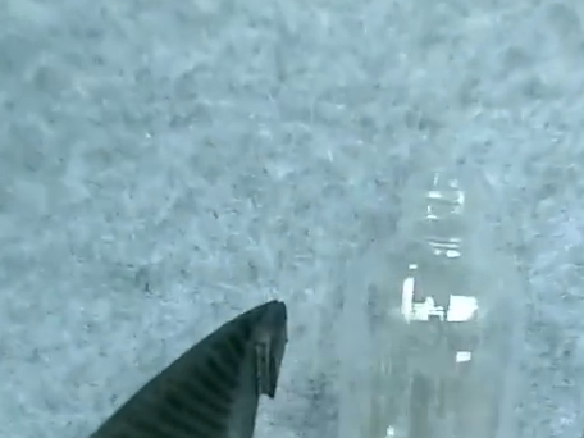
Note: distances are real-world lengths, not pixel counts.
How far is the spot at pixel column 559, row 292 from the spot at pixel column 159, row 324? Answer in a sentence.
Measured point to point, the spot at pixel column 559, row 292 and the spot at pixel column 159, row 324 are 0.108 metres apart.
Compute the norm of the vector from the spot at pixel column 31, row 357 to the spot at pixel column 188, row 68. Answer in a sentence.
The 3D distance between the spot at pixel column 31, row 357 and the spot at pixel column 188, row 68 comes to 0.092 metres.
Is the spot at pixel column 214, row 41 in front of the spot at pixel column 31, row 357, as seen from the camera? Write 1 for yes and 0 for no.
1
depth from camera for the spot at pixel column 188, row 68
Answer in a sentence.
The camera sees the spot at pixel column 188, row 68 at a depth of 0.138 metres.
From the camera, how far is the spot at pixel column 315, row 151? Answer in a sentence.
Relative to the camera, the spot at pixel column 315, row 151 sits at a depth of 0.142 metres.
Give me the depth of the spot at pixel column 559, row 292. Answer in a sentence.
In camera coordinates, the spot at pixel column 559, row 292 has a depth of 0.150 metres.
